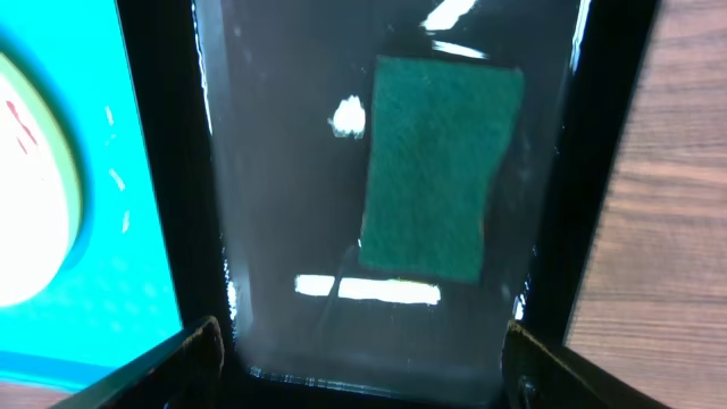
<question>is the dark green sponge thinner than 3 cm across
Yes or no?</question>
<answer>No</answer>
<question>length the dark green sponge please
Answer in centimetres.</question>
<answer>About 11.0 cm</answer>
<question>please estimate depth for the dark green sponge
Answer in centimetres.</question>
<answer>About 16.9 cm</answer>
